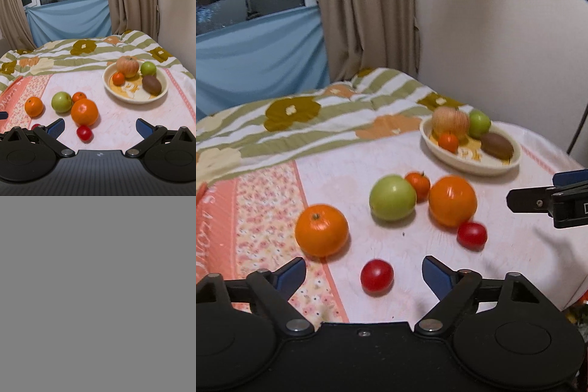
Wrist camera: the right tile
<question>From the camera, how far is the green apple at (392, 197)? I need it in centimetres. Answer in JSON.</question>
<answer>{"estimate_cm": 24.7}</answer>
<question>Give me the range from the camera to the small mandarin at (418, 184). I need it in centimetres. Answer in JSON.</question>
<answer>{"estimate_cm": 27.8}</answer>
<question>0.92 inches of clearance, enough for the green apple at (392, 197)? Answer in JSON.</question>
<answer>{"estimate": false}</answer>
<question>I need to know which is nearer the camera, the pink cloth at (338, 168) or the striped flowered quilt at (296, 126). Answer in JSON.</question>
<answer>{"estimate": "pink cloth"}</answer>
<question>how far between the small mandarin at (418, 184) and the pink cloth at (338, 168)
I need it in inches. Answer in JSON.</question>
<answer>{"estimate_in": 5.3}</answer>
